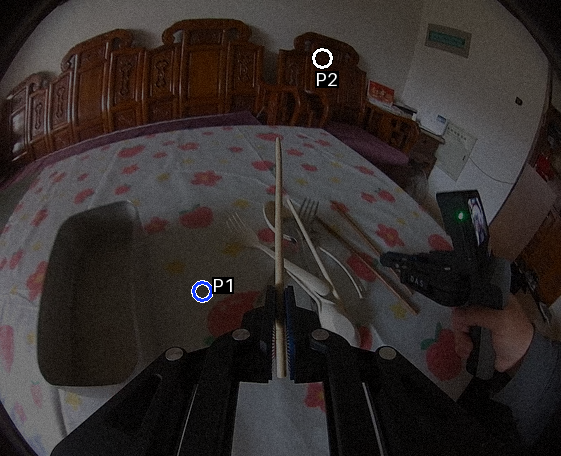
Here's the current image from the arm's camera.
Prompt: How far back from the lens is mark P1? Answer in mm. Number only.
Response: 211

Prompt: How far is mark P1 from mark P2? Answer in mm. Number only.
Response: 1542

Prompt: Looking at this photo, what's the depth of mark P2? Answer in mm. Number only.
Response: 1043

